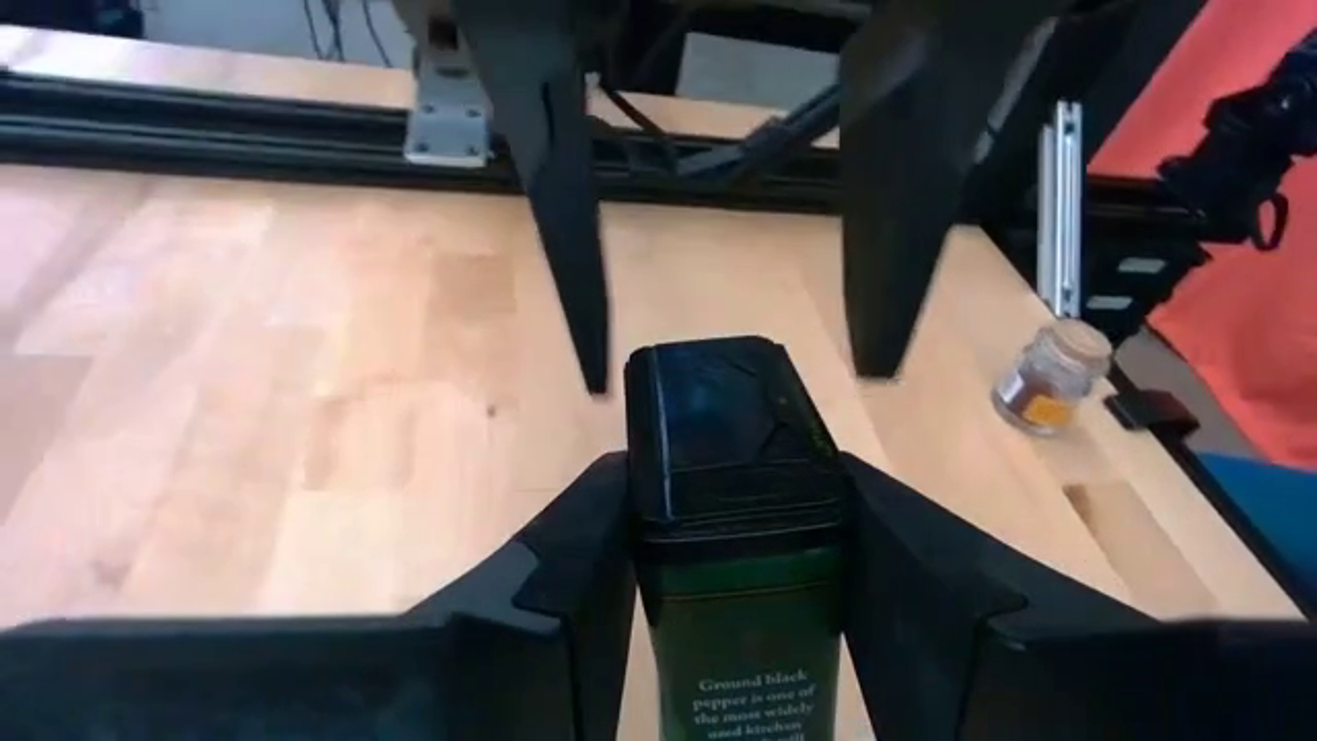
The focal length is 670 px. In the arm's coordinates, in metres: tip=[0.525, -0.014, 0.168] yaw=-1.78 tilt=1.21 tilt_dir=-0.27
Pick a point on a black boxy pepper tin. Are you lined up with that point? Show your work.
Black boxy pepper tin: at (725, 445)
Where the gripper would land if lowered straight down: (725, 493)
Error right in the picture ~ -0.003 m
Error up in the picture ~ -0.003 m
Picture right, in the arm's axes = (cos(yaw), sin(yaw)) = (cos(-1.78), sin(-1.78)) = (-0.208, -0.978)
Picture up, in the arm's axes = (-sin(yaw), cos(yaw)) = (0.978, -0.208)
Move = error right * picture right + error up * picture up = -0.003 * (-0.208, -0.978) + (-0.003) * (0.978, -0.208) = (-0.002, 0.004) m
New position = tip + move = (0.525, -0.014) + (-0.002, 0.004) = (0.523, -0.010) m
Length of the move = sqrt((-0.002)**2 + 0.004**2) = 0.004 m
Lined up (within 0.02 m)? 0.004 < 0.02, so yes
